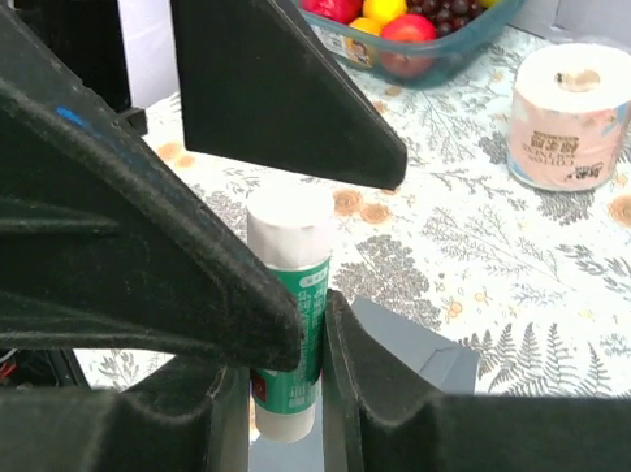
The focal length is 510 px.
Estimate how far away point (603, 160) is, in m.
0.49
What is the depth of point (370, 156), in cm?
14.9
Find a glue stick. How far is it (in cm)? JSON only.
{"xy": [290, 224], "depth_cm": 10.7}
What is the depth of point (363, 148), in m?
0.15
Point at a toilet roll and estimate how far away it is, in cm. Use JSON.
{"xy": [577, 90], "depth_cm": 46.4}
